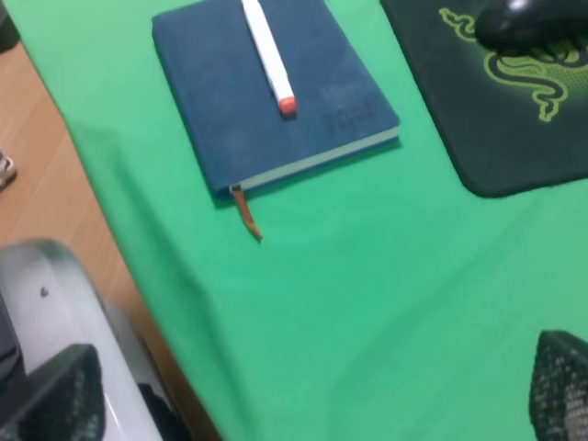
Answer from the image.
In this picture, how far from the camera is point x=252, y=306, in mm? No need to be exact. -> 385 millimeters, roughly.
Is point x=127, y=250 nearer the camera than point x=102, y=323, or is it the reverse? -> Pretty sure it's point x=127, y=250.
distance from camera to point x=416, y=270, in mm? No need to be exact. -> Close to 392 millimeters.
